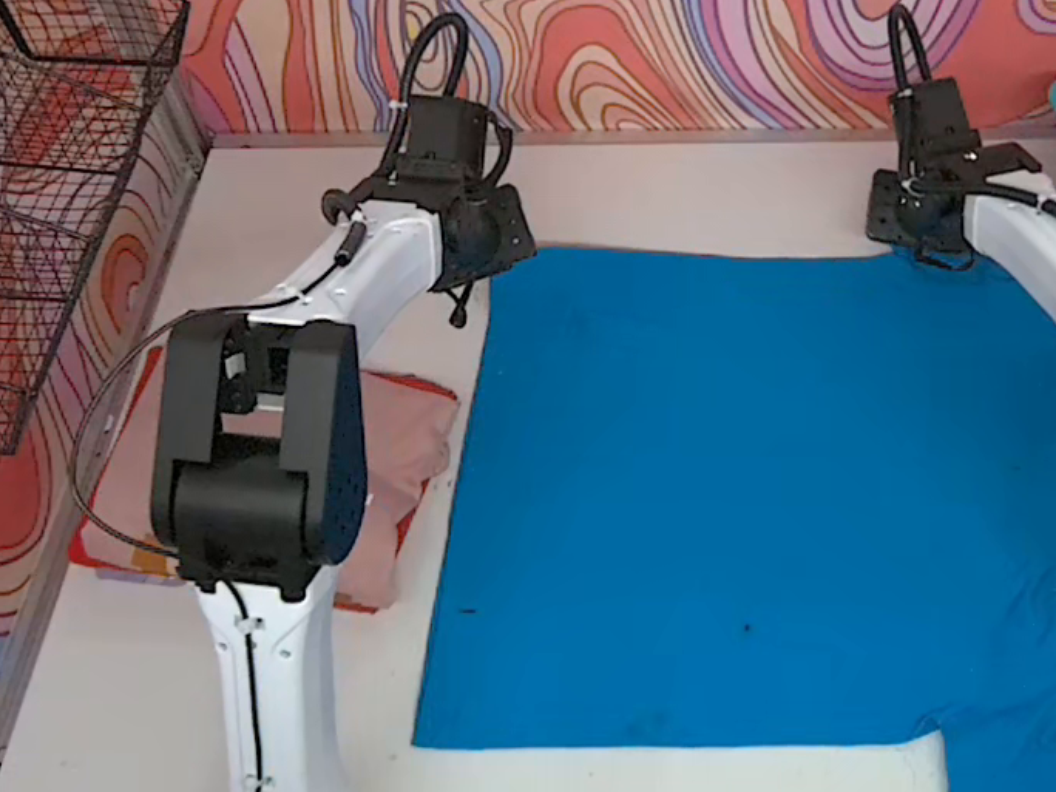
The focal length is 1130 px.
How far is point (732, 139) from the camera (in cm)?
129.2
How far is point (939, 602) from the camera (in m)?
0.892
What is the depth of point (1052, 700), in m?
0.845
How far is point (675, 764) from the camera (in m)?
0.831
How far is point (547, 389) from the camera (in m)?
1.028
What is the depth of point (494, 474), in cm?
97.6
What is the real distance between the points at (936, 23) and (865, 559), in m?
0.568
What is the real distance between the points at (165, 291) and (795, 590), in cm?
68.4
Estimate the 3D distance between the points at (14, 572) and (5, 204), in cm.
30.8
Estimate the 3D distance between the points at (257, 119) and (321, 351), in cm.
78.1
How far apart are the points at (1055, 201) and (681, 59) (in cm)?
52.1
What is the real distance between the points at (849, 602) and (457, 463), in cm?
35.2
